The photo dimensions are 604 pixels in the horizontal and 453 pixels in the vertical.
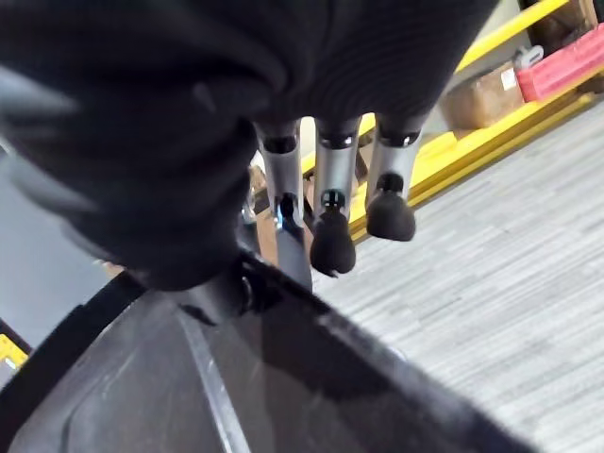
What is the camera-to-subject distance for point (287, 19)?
0.063 m

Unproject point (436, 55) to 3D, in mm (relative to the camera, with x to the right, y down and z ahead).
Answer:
(40, -50, 82)

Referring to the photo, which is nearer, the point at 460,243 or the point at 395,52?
the point at 395,52

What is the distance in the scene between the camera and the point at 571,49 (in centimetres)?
128.8

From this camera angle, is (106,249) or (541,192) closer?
(106,249)

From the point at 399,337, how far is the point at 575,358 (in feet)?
1.292

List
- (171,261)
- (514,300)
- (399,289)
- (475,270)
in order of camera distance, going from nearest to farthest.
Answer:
1. (171,261)
2. (514,300)
3. (475,270)
4. (399,289)

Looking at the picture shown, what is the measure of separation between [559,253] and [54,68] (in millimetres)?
1105

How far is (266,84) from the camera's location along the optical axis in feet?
0.241

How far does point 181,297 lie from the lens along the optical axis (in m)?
0.145

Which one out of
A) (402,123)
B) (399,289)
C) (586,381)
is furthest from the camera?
(399,289)

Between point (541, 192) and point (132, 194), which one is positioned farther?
point (541, 192)

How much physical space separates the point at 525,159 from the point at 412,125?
64.50 inches

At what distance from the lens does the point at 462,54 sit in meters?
0.088

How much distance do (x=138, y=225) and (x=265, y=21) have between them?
5.6cm

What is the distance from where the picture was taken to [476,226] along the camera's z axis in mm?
1137

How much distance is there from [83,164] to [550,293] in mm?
978

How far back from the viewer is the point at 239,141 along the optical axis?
0.077 metres

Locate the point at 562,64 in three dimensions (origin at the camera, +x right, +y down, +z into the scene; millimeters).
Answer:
(1212, -777, 1305)

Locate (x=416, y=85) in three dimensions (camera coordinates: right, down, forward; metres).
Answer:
(0.040, -0.048, 0.093)

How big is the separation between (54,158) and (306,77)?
64 millimetres

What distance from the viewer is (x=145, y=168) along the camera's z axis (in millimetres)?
68

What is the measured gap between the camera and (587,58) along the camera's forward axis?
129.0 centimetres
